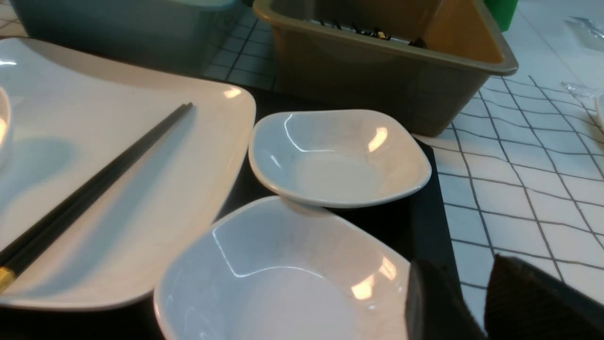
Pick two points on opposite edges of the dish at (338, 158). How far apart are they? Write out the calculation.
Actual size ≈ 13.6 cm
Edges: (250, 162), (424, 155)
Apparent size = √((424 − 250)² + (162 − 155)²) = 174 px
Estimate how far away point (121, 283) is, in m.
0.25
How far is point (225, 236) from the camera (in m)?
0.26
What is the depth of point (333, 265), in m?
0.28
